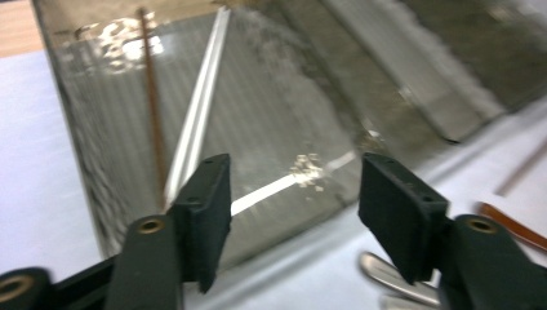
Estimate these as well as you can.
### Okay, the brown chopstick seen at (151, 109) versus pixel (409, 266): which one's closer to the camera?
pixel (409, 266)

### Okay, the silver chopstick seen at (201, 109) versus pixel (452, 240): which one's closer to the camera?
pixel (452, 240)

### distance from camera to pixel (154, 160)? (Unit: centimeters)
roughly 21.6 centimeters

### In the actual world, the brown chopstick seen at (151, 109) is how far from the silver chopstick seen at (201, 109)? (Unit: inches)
roughly 1.6 inches

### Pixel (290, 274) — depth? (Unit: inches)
roughly 7.8 inches

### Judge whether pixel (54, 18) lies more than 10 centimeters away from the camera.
yep

